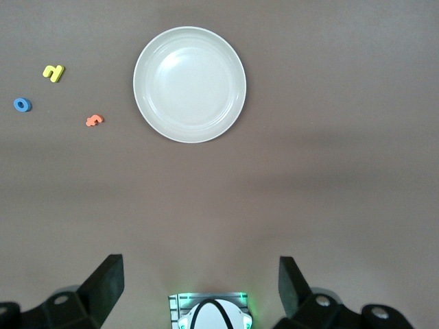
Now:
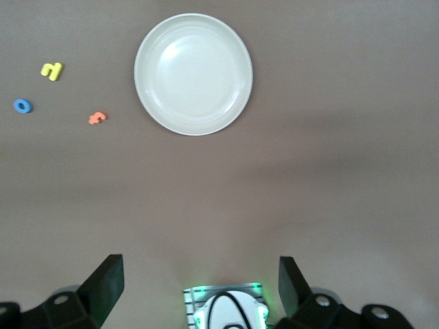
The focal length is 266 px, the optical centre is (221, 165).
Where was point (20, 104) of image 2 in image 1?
[19, 103]
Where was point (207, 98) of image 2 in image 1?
[202, 107]
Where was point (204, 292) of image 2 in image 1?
[190, 299]
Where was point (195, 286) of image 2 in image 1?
[181, 292]
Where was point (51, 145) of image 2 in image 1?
[47, 144]
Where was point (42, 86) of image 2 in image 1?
[42, 86]
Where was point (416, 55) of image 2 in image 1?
[403, 78]
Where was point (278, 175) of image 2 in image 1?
[268, 186]
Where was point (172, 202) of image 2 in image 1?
[163, 207]
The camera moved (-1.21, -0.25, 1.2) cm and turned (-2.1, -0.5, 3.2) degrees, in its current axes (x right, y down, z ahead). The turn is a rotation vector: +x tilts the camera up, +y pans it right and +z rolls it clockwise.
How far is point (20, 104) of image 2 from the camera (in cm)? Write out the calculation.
Same point in image 1: (19, 103)
Lens distortion: small
Corrected for the turn = (19, 103) rotated by (2.1, 0.5, -3.2) degrees = (18, 104)
Shift in x = 18 - 20 = -2 px, too small to triangulate
Depth by eye ~ 47.3 cm
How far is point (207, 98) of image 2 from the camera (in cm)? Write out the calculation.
Same point in image 1: (202, 107)
Lens distortion: small
Corrected for the turn = (202, 107) rotated by (2.1, 0.5, -3.2) degrees = (201, 98)
Shift in x = 201 - 207 = -6 px, too small to triangulate
Depth by eye ~ 48.2 cm
